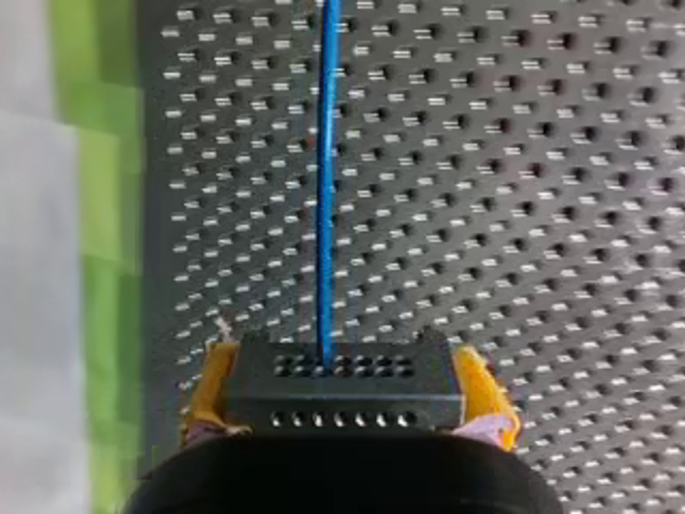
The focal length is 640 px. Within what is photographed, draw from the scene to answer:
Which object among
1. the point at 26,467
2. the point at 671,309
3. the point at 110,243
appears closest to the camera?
the point at 671,309

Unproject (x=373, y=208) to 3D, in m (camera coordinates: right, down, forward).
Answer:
(0.017, -0.026, 0.348)

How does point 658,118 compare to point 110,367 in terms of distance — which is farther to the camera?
point 110,367

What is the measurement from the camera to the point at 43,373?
0.460m

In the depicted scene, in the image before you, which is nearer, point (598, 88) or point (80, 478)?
point (598, 88)

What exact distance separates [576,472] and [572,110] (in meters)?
0.220

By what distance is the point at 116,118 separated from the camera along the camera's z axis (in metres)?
0.360

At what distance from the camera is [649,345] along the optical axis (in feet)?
1.137

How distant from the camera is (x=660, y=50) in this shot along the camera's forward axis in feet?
0.949

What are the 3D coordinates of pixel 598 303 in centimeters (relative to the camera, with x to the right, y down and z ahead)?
(13.5, 2.4, 34.3)

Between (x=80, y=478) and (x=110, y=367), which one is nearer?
(x=110, y=367)

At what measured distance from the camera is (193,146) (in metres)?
0.356

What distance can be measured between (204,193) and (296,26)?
106 mm

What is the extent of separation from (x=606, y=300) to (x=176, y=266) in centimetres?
24.6

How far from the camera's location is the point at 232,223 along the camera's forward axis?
37.1cm

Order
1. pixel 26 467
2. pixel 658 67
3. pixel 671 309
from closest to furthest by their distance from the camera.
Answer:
pixel 658 67
pixel 671 309
pixel 26 467

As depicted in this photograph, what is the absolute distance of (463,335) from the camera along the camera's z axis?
0.370 metres

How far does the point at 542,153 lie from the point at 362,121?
0.295 ft

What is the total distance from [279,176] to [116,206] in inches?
4.14

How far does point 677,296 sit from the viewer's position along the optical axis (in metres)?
0.334

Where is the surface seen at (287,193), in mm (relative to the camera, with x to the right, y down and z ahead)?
(-30, -35, 355)

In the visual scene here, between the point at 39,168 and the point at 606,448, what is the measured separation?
0.375 m

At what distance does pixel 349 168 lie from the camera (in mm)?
344
